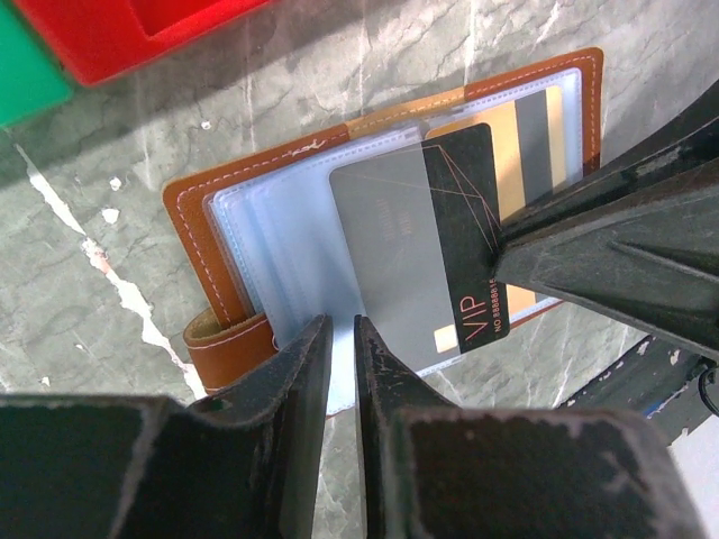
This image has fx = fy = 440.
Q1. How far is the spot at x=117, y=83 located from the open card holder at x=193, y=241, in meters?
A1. 0.044

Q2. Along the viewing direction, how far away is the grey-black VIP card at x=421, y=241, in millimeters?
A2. 150

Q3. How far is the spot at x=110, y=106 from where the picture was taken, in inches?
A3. 4.4

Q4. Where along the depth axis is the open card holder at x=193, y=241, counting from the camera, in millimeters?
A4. 125

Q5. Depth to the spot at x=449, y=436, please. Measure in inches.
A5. 1.3

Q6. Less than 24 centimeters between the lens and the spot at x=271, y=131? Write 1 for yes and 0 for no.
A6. 1

